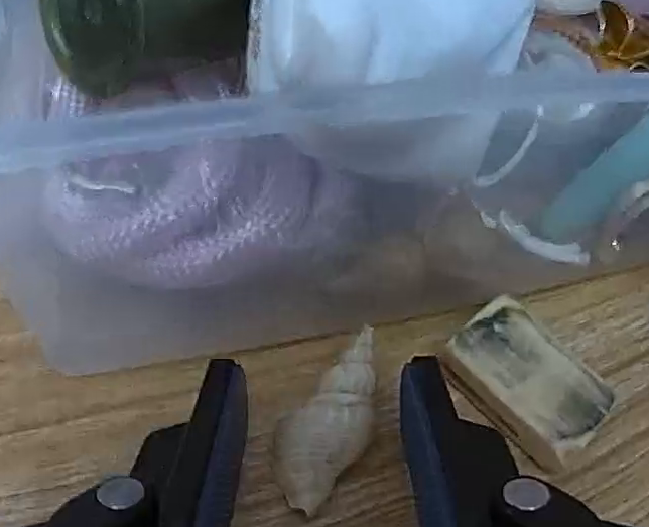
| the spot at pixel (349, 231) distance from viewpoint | 10.7 centimeters |
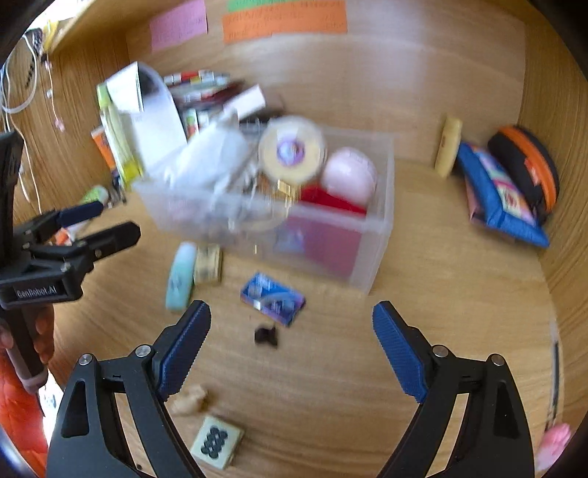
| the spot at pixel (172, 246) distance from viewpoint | 22.9 centimeters |
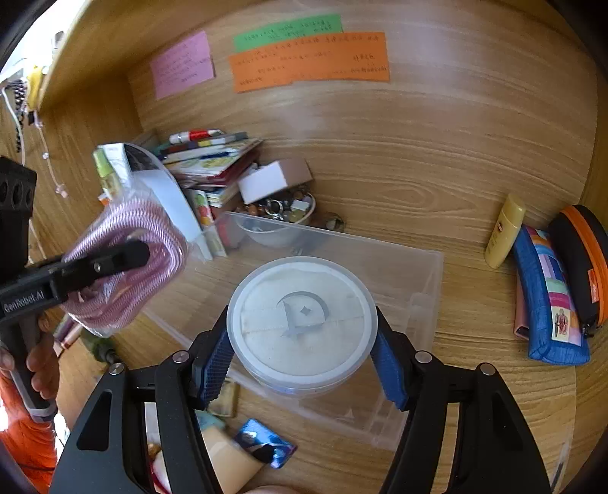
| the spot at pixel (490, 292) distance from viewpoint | 21.5 centimeters |
